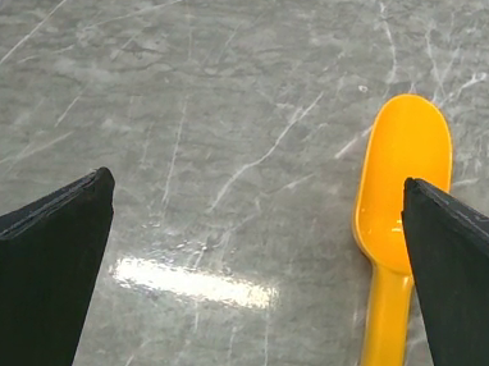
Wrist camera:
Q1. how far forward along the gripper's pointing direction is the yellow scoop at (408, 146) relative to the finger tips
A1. 4.9in

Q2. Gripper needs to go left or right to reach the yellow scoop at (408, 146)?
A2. right

